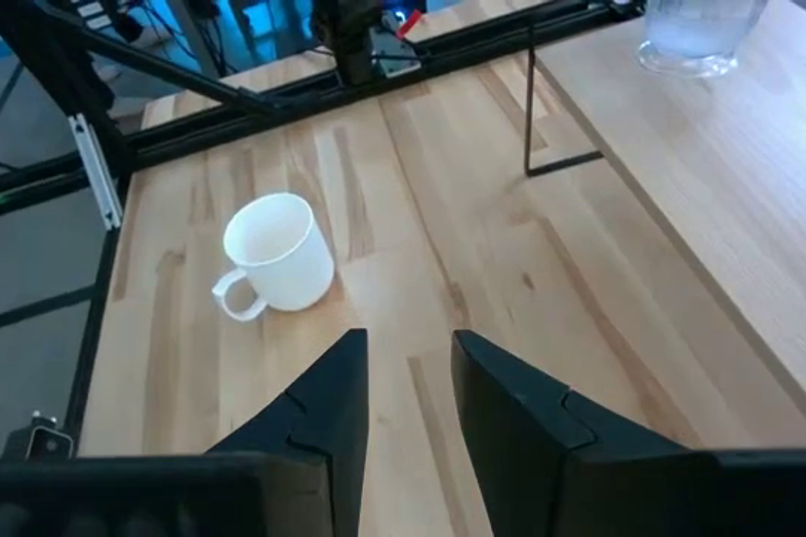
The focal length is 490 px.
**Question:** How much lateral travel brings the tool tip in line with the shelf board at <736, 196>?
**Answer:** 8.0 inches right

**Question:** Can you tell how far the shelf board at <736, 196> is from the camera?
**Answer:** 11.3 inches

